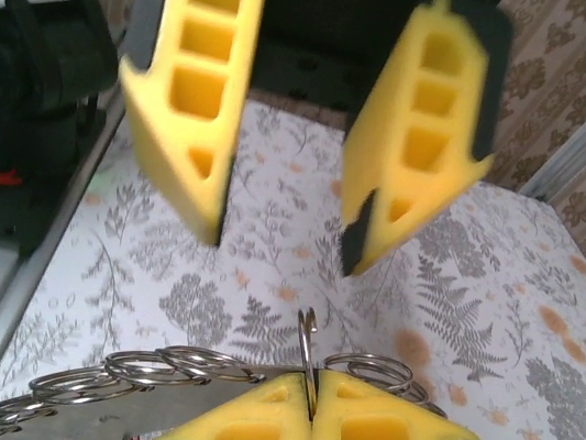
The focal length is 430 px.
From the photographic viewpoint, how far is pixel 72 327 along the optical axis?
0.302 meters

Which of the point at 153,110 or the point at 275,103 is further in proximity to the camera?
the point at 275,103

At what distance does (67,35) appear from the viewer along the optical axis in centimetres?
30.0

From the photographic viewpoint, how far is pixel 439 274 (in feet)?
1.631

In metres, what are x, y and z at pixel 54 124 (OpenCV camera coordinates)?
(-0.188, -0.075, 0.342)

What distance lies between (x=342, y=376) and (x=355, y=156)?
6.5cm

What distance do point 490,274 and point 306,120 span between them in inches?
13.06

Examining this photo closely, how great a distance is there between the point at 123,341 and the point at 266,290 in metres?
0.128

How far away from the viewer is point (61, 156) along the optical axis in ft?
1.212

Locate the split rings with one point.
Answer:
(169,361)

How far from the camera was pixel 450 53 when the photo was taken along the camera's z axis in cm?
10.3

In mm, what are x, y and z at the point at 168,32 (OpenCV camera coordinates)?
(-26, -39, 91)

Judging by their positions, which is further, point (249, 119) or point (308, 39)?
point (249, 119)

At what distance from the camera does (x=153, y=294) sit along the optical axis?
1.128ft

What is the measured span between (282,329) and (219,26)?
303 mm

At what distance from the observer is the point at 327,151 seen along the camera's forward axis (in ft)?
1.954

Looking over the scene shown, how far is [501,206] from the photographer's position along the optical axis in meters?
0.683

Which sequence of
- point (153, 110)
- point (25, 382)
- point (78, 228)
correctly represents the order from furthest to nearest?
point (78, 228) → point (25, 382) → point (153, 110)
